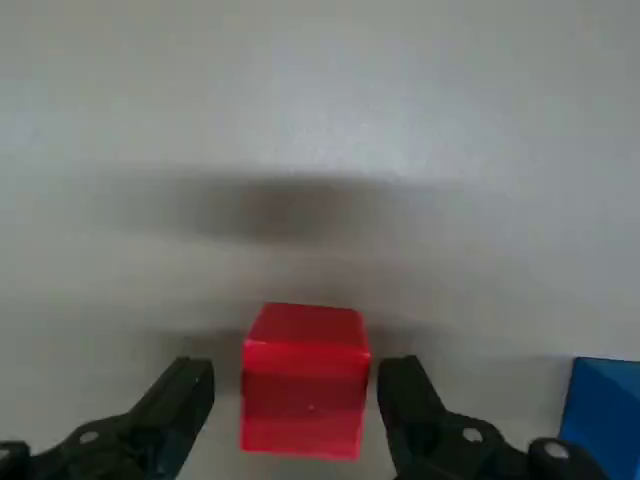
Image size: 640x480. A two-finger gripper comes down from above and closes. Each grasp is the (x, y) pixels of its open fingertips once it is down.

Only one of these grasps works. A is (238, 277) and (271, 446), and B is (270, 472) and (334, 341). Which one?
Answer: A

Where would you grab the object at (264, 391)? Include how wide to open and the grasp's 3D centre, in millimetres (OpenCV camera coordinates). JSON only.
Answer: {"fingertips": [[227, 358], [383, 372]], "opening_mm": 71, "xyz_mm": [-8, 55, 176]}

